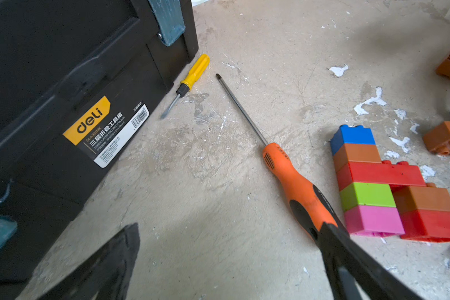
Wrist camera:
**Along the tool's pointing axis, how far past the tip is the orange-handled screwdriver near (293, 184)?
(A) 7.9 cm (B) 12.0 cm**
(A) 7.9 cm

**How much lateral travel brings the tool tip in line with the orange-handled screwdriver near (293, 184)?
(A) 6.1 cm to the left (B) 6.1 cm to the right**
(B) 6.1 cm to the right

